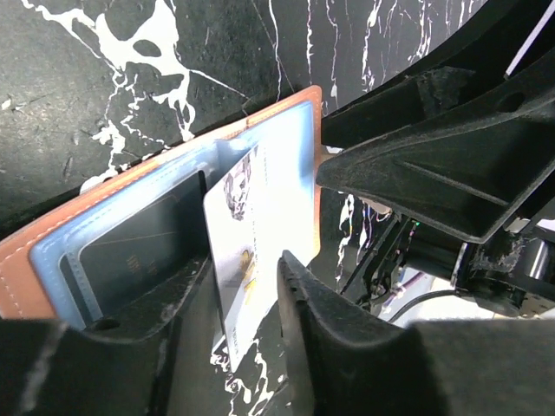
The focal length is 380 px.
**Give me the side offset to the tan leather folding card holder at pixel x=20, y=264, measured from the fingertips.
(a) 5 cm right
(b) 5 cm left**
b

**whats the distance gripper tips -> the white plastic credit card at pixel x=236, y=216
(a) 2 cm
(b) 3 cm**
a

